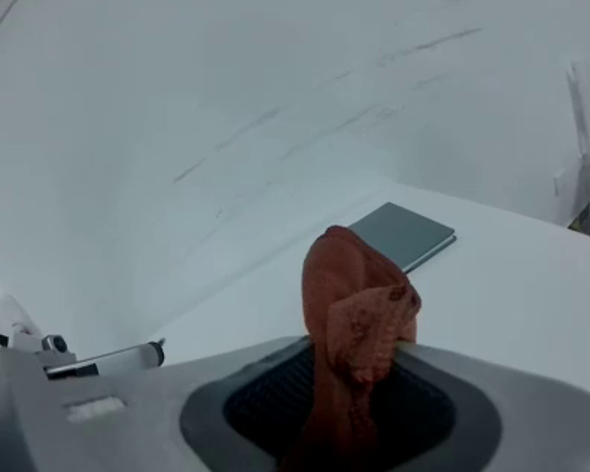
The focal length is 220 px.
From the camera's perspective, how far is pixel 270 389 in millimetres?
75

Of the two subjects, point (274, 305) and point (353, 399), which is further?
point (274, 305)

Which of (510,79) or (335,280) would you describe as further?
(510,79)

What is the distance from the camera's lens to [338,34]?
0.467 metres

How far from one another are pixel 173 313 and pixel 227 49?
2.598 ft

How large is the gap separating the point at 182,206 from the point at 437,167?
29.45 inches

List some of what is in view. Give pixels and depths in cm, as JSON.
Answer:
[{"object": "notebook", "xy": [404, 234], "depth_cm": 34.3}, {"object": "rust-red cloth", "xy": [349, 359], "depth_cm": 8.8}]

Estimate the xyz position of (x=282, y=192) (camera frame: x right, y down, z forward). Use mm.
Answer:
(-35, -115, 600)

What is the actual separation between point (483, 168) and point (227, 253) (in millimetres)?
867

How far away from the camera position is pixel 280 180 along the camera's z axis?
1.936ft

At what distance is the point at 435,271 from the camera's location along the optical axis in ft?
0.835

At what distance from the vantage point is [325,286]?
11.8 centimetres

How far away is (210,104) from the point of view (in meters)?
0.527

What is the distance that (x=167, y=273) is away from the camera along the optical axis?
0.668m

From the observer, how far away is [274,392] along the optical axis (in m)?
0.077

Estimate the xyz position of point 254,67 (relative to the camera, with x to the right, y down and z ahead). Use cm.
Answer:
(-11.8, -42.4, 49.9)

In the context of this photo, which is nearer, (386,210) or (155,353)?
(155,353)

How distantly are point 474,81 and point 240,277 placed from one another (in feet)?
3.151
